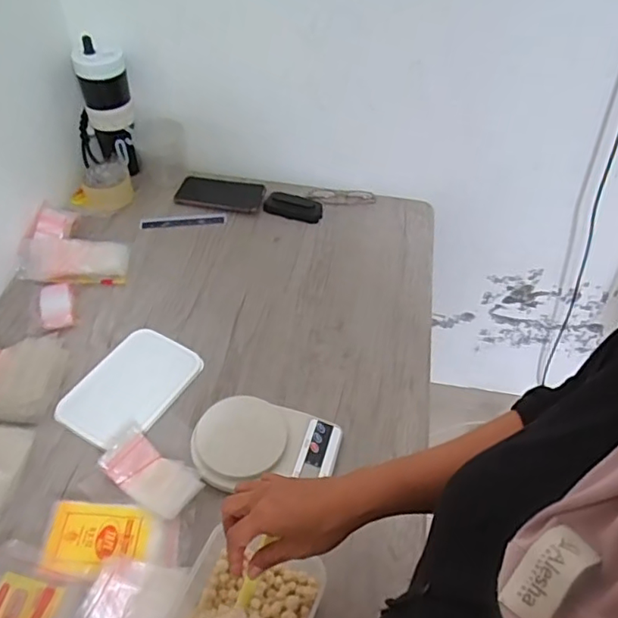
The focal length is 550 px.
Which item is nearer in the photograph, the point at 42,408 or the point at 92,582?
the point at 92,582

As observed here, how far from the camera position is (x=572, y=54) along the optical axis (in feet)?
3.31

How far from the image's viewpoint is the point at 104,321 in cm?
84.6

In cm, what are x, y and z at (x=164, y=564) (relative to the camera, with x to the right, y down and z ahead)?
(-16.0, 28.3, 59.8)

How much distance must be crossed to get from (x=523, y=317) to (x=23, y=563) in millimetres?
1131

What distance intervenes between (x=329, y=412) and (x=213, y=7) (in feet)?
1.97

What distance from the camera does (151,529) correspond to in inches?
24.24

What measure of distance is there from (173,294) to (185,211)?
205 millimetres

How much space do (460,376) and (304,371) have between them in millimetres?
835

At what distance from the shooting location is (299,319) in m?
0.84

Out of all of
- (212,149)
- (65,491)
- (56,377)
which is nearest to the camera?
(65,491)

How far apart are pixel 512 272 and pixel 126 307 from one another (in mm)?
826

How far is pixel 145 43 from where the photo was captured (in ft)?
3.03

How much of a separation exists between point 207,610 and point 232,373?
31.4 centimetres

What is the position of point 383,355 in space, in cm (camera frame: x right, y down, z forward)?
(11.1, 7.0, 82.4)

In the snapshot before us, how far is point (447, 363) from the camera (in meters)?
1.48

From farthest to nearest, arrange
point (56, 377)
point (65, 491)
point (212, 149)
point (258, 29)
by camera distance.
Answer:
point (212, 149) → point (258, 29) → point (56, 377) → point (65, 491)

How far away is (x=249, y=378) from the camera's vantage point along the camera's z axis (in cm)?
78.6

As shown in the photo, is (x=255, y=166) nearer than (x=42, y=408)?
No

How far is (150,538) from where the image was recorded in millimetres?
610

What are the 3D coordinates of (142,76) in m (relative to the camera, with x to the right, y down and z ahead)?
(-0.297, -0.413, 0.993)

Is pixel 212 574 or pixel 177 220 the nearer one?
pixel 212 574

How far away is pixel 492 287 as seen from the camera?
1.27m
